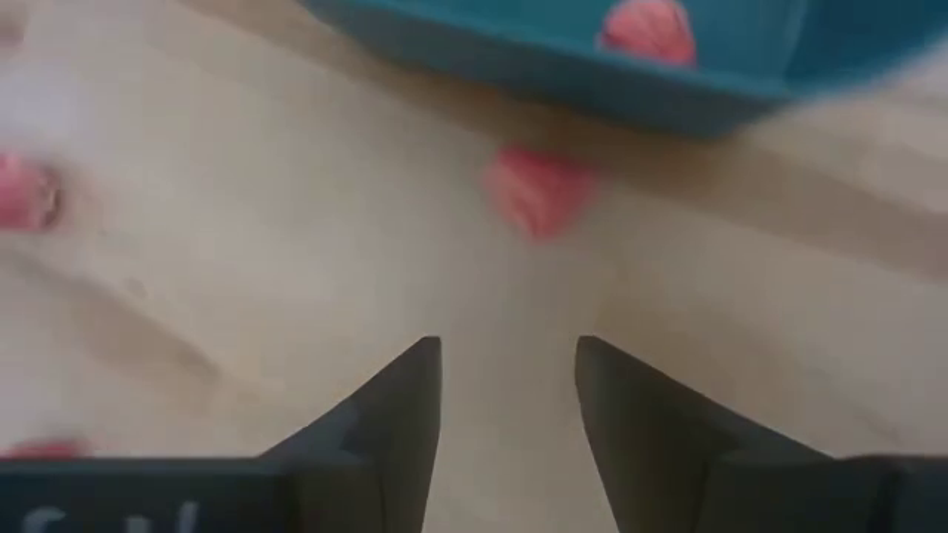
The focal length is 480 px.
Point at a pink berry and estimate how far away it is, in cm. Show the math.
Pixel: (27, 184)
Opposite edges: (30, 163), (30, 230)
Apparent span = 230 - 163 = 67 px
Physical span ~ 2.5 cm
Distance = focal length * physical span / apparent span = 480 * 2.5 / 67 = 17.9 cm
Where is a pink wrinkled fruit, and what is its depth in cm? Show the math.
Pixel: (538, 182)
Opposite edges: (494, 161), (576, 214)
Apparent span = sqrt((576 - 494)**2 + (214 - 161)**2) = 98 px
Physical span ~ 3.1 cm
Distance = focal length * physical span / apparent span = 480 * 3.1 / 98 = 15.2 cm
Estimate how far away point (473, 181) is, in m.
0.153
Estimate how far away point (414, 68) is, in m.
0.158
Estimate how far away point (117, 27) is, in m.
0.182
